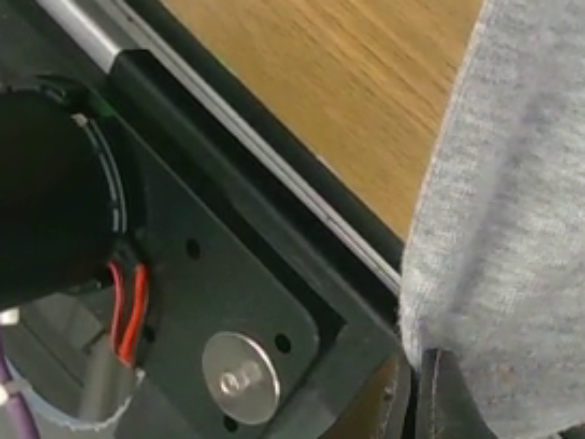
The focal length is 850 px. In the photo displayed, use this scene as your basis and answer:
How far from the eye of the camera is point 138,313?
0.278 metres

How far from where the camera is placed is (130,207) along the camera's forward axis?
0.268 meters

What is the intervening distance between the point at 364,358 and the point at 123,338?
8.9 cm

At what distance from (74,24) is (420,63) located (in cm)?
12.4

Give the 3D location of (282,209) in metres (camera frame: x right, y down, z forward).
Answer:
(-0.002, -0.002, 0.243)

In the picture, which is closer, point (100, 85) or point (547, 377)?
point (547, 377)

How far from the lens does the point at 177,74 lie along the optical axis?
26.2 centimetres

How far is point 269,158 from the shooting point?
0.805 ft

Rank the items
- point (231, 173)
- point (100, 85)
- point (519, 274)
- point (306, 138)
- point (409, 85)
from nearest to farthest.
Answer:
point (519, 274), point (409, 85), point (306, 138), point (231, 173), point (100, 85)

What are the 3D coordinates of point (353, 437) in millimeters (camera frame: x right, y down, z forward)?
(7, 26, 100)

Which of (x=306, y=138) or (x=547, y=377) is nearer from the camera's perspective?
(x=547, y=377)

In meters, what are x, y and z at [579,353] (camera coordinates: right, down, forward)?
(0.056, 0.026, 0.160)

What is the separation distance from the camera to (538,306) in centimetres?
15.9

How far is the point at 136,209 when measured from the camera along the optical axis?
0.269 metres

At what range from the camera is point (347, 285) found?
9.21 inches

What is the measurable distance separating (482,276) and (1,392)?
0.239 metres

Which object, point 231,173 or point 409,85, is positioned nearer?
point 409,85

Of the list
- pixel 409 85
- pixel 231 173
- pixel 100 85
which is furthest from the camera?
pixel 100 85

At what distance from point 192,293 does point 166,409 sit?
55 millimetres

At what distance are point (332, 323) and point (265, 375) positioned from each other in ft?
0.100

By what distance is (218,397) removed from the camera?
273 millimetres

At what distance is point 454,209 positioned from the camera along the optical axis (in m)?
0.162

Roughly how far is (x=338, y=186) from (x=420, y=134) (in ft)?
0.105
